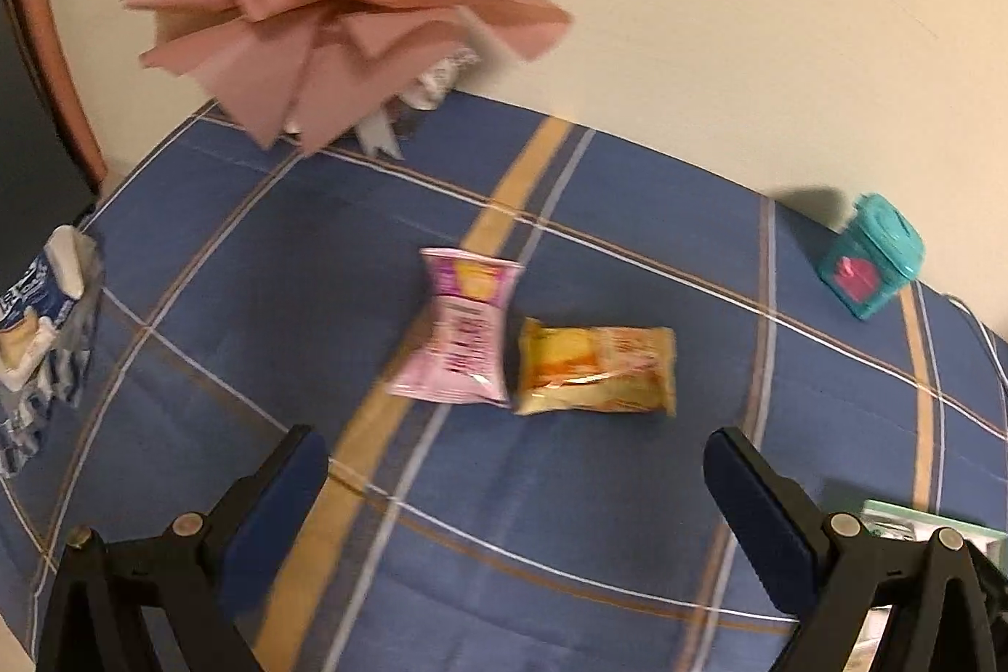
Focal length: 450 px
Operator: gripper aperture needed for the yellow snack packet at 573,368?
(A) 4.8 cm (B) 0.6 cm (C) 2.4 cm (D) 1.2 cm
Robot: A
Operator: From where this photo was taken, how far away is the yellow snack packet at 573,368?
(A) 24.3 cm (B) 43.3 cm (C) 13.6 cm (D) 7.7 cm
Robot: A
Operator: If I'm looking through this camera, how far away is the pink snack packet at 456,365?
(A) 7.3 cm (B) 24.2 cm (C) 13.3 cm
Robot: B
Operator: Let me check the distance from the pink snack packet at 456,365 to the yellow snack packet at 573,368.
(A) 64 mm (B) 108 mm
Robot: A
